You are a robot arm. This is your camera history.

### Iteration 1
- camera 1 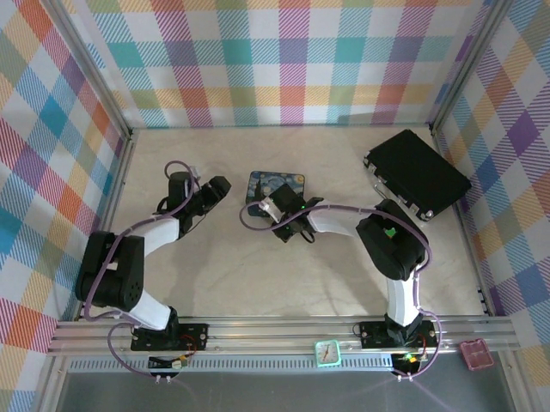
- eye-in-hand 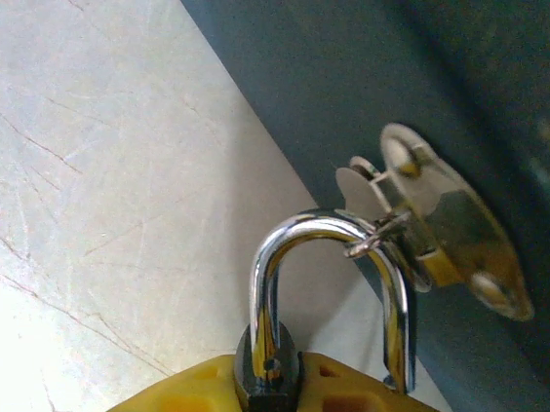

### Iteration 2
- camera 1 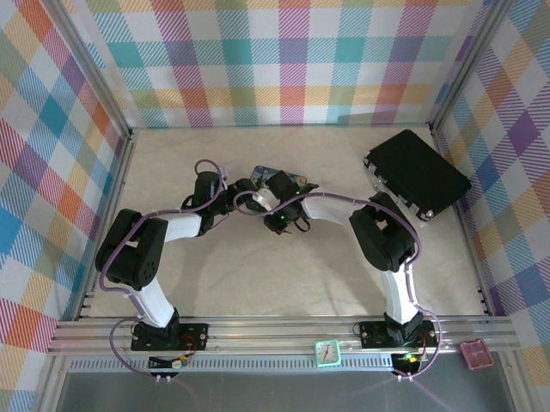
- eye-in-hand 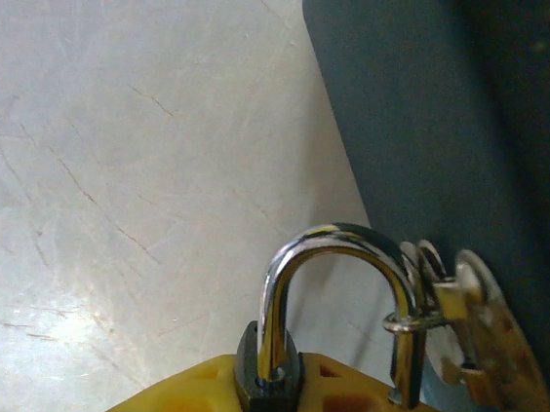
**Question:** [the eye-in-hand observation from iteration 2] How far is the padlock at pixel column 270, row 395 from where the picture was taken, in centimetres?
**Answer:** 7.0

